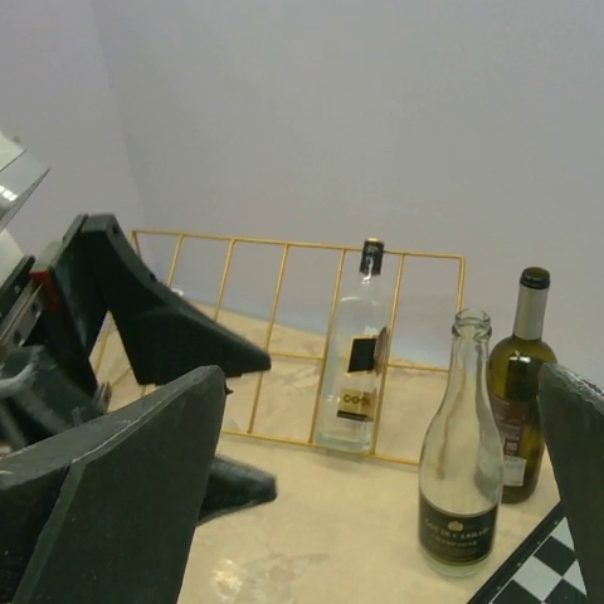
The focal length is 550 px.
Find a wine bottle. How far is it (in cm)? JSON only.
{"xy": [459, 481], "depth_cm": 49.7}
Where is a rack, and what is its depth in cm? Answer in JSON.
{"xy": [240, 430], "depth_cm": 75.6}
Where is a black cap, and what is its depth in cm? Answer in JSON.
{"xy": [534, 276], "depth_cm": 51.7}
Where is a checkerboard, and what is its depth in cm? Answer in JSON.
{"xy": [537, 578], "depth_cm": 54.3}
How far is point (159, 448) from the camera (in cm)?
10.9
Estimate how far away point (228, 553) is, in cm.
59.7
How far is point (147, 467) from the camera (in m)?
0.105
